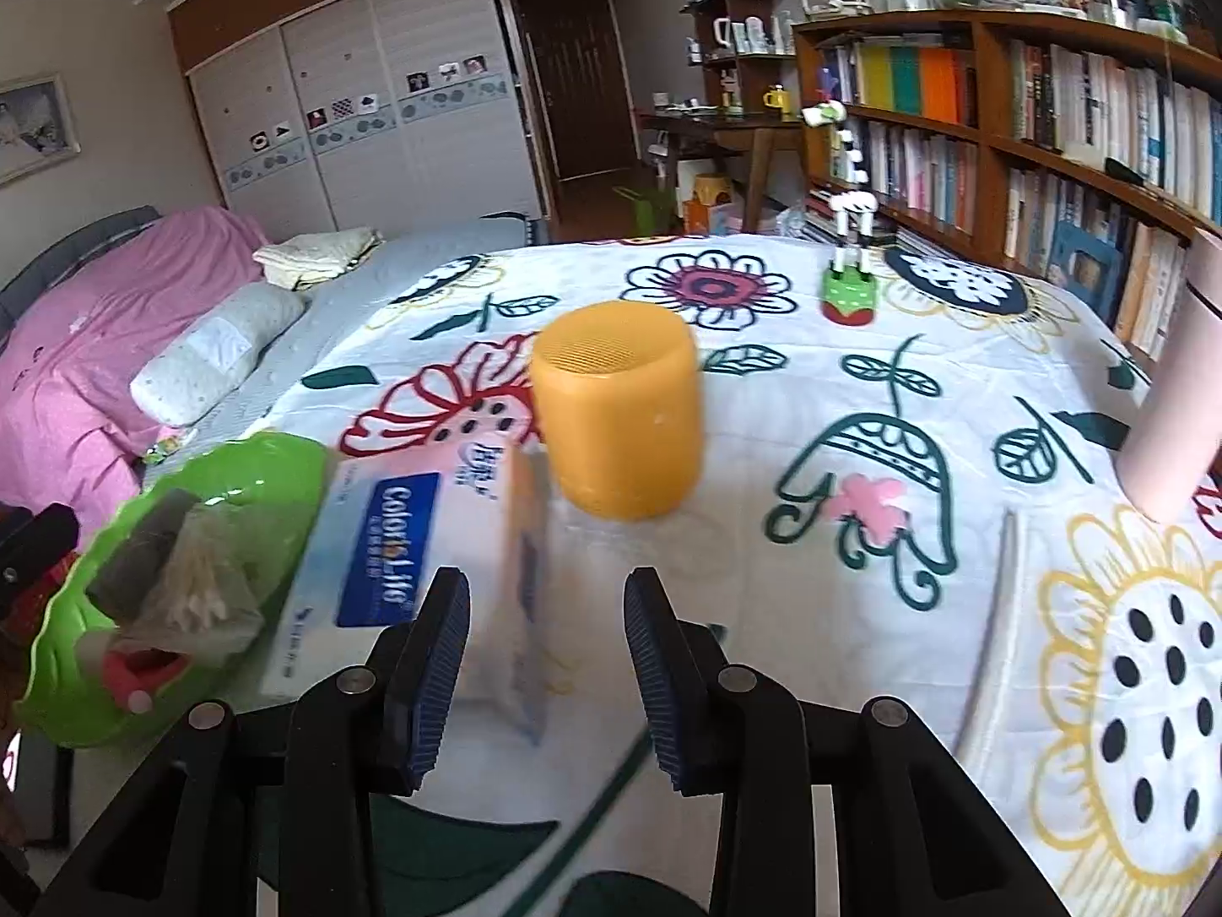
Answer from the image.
> Suppose the tissue pack and the orange round speaker switched positions. On which side of the tissue pack would the orange round speaker then be, right or left?
Left
> Using clock directions with 12 straight ahead, is the tissue pack nearer 9 o'clock or 3 o'clock for someone in front of the camera facing it?
3 o'clock
